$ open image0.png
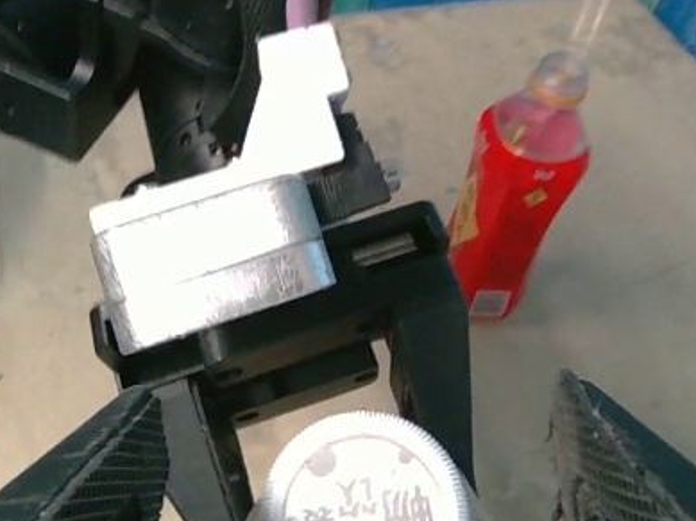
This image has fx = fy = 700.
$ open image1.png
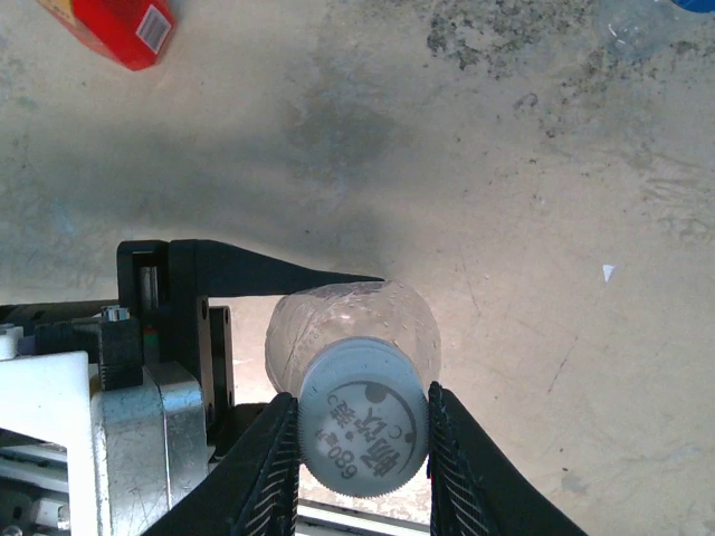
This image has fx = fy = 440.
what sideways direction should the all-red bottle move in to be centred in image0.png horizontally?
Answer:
left
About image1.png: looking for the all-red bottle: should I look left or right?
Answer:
left
